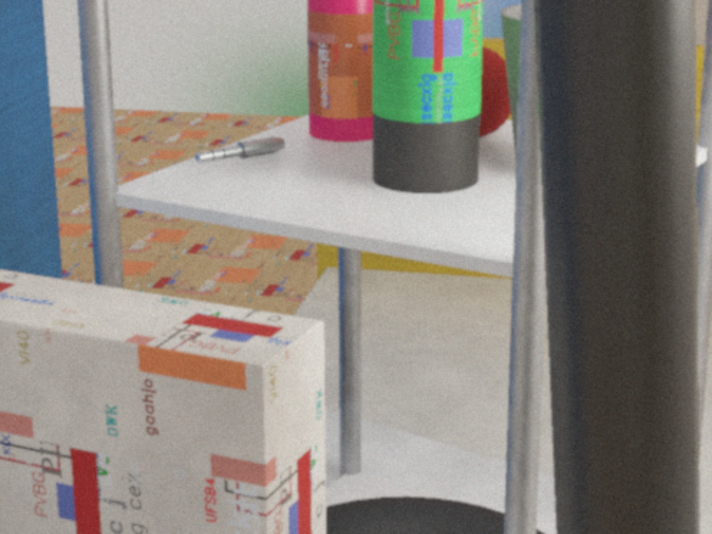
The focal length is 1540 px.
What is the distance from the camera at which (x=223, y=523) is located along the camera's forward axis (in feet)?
2.135

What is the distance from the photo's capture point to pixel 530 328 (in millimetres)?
733

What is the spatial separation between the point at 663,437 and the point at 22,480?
29.1 centimetres

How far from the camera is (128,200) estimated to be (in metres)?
0.849

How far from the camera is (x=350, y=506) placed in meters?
1.075

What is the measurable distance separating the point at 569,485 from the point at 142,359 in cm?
18.3

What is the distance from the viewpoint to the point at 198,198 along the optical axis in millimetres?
841

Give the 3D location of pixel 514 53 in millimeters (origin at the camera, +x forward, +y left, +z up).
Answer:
(855, -88, 118)

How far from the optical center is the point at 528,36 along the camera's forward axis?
0.690 metres

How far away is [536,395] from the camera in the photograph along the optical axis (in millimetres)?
745

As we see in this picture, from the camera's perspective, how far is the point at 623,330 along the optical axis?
56.3 cm

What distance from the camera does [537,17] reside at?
55.4cm

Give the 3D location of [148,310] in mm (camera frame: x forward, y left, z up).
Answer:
(680, 92, -19)

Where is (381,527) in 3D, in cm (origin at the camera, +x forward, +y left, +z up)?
(105.8, -1.7, -17.9)
